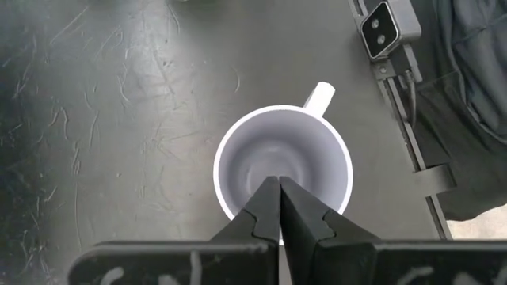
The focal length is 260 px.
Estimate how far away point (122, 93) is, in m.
0.256
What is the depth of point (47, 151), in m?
0.241
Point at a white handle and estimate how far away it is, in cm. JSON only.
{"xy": [321, 96], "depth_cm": 18.3}
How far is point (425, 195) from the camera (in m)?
0.258
